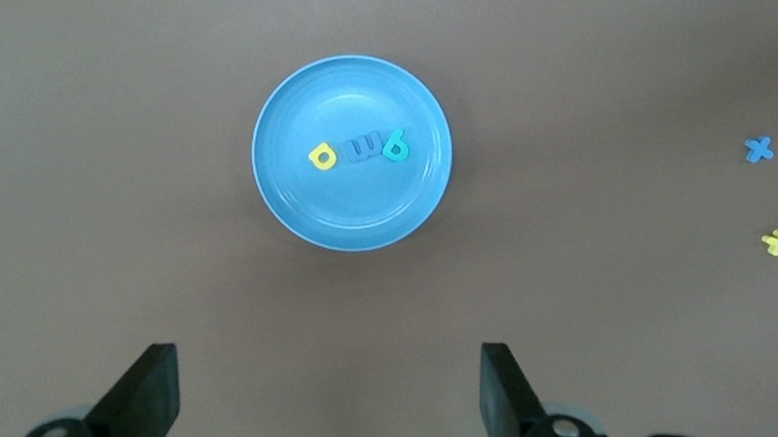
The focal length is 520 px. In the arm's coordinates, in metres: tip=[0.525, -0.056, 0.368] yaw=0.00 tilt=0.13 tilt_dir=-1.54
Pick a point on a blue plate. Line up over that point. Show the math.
Blue plate: at (351, 135)
Going straight down, the gripper lands at: (351, 144)
Offset right in the picture ≈ 0.001 m
Offset up in the picture ≈ 0.008 m
Picture right, in the arm's axes = (cos(yaw), sin(yaw)) = (cos(0.00), sin(0.00)) = (1.000, 0.000)
Picture up, in the arm's axes = (-sin(yaw), cos(yaw)) = (0.000, 1.000)
Move = offset right · picture right + offset up · picture up = 0.001 · (1.000, 0.000) + 0.008 · (0.000, 1.000) = (0.001, 0.008) m
New position = tip + move = (0.525, -0.056) + (0.001, 0.008) = (0.526, -0.048) m
Length of the move = √(0.001² + 0.008²) = 0.008 m
Already lined up (within 0.02 m)? 0.008 < 0.02, so yes
